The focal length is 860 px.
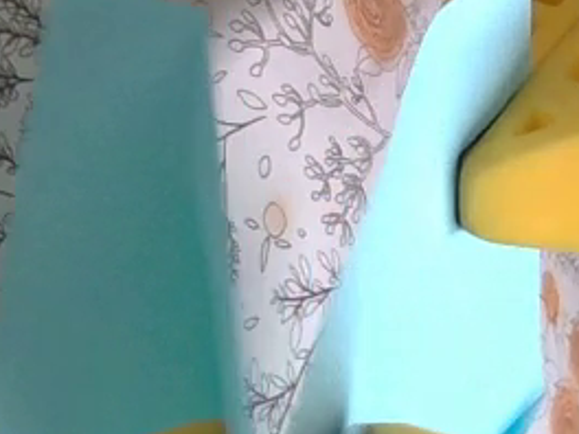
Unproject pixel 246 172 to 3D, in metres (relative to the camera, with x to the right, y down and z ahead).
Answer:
(-0.011, -0.011, 0.213)

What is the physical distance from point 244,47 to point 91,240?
0.077 metres

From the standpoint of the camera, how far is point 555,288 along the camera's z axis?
14.90 inches

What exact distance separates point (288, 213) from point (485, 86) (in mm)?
104

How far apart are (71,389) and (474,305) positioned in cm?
7.3

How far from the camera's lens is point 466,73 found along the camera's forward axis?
12.0 centimetres

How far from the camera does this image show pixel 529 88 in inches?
5.22

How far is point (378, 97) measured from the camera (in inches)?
10.70

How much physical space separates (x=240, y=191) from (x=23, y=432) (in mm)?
82

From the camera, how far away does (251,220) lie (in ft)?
0.696

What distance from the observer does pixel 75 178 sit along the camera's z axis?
166 mm

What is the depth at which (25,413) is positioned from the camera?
15.0 cm

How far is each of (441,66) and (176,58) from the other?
0.095 metres

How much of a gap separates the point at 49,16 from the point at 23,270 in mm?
51

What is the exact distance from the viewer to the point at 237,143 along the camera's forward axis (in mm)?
212

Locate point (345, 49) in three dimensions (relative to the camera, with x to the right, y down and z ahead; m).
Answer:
(0.017, -0.052, 0.260)

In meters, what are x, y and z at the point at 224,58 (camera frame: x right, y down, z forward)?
(-0.016, -0.040, 0.212)

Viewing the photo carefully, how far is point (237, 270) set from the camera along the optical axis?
0.676 ft
